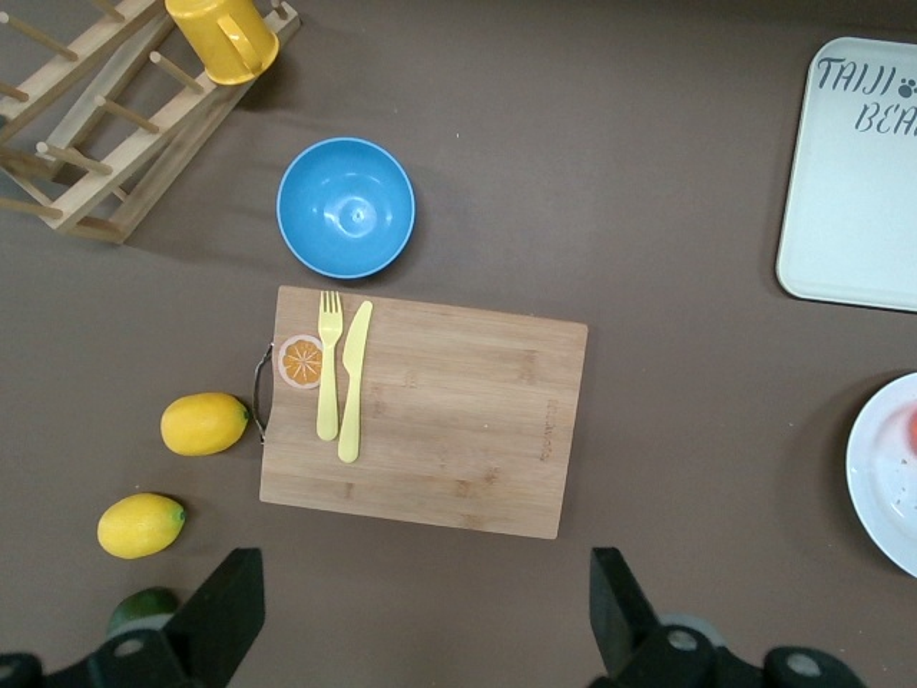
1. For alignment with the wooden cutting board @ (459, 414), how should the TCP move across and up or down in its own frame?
You'd move 6 millimetres right and 44 millimetres down.
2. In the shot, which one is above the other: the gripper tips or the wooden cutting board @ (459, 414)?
In the shot, the wooden cutting board @ (459, 414) is above the gripper tips.
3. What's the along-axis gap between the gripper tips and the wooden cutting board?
That'd be 423 millimetres.
